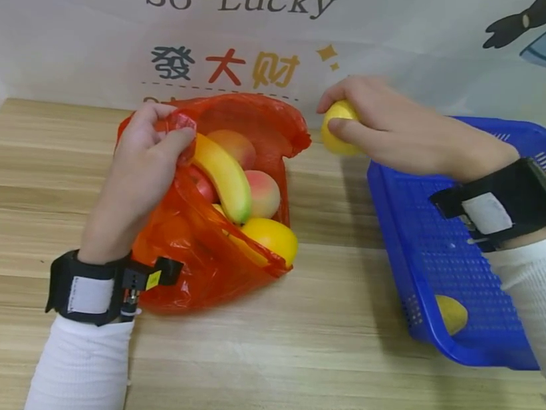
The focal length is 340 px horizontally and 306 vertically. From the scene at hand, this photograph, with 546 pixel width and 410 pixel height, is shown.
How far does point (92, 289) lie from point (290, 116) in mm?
277

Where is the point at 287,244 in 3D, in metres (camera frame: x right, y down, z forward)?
(0.017, 0.052, 0.412)

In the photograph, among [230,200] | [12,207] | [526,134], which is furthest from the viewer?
[526,134]

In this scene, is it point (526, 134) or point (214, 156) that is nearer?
point (214, 156)

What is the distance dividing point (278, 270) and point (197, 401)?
0.175 metres

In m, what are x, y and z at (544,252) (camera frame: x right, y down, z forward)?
(0.183, 0.036, 0.256)

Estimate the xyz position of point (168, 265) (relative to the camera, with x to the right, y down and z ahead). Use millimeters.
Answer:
(-98, 63, 313)

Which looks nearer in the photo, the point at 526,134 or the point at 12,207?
the point at 12,207

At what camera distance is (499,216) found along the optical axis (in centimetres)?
26.0

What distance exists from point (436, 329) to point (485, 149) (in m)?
0.185

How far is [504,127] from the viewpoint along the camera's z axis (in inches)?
20.86

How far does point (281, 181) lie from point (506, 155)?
29.3 centimetres

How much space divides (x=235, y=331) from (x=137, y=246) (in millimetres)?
160

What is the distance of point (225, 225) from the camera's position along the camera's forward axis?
339mm

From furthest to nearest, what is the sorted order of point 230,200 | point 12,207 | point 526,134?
point 526,134 → point 12,207 → point 230,200

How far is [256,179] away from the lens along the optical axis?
440mm

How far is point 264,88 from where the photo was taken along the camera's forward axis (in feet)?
1.715

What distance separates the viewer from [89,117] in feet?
1.774

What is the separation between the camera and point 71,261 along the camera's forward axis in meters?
0.244

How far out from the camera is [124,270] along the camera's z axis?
26.7 centimetres

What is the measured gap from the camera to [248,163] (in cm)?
48.4

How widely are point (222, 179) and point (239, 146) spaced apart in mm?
86
